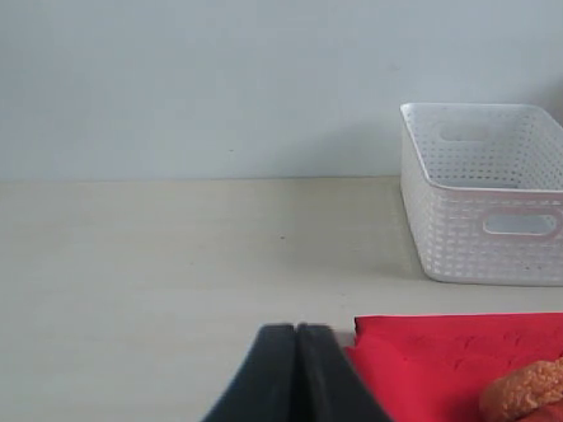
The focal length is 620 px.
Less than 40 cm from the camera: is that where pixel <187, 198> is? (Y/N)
N
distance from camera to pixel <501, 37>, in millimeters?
649 mm
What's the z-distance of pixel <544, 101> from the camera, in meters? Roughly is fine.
0.69 m
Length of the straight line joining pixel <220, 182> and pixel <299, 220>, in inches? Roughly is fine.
5 in
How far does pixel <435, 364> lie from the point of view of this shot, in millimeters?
423 mm
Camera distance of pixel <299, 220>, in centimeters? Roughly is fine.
62 cm
